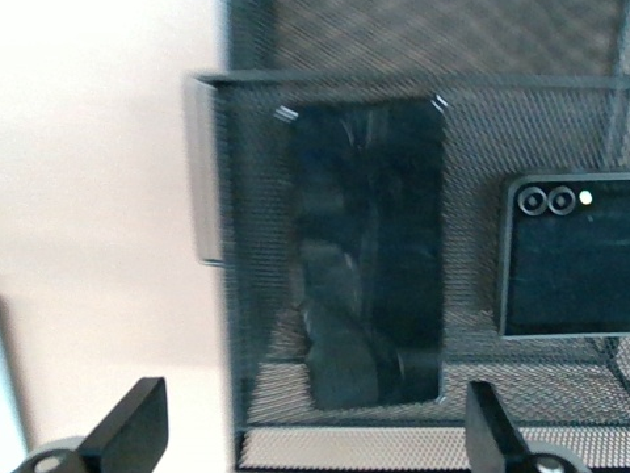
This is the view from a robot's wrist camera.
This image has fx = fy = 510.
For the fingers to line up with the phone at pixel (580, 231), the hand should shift 0.115 metres to the right.
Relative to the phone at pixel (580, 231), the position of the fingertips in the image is lower.
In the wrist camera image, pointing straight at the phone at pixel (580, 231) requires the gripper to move up.
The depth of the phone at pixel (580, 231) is 0.231 metres.
